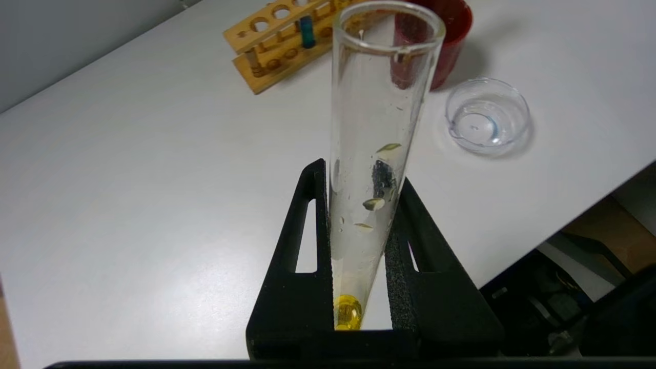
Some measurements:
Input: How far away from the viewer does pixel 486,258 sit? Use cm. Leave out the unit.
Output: 35.0
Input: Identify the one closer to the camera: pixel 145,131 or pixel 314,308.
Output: pixel 314,308
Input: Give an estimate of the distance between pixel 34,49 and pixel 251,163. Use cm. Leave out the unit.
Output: 36.5
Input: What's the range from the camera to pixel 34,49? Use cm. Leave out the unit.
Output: 46.8
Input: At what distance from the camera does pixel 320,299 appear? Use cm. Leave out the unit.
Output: 7.4
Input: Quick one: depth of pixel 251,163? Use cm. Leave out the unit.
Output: 42.3
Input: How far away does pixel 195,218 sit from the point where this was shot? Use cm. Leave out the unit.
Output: 40.7
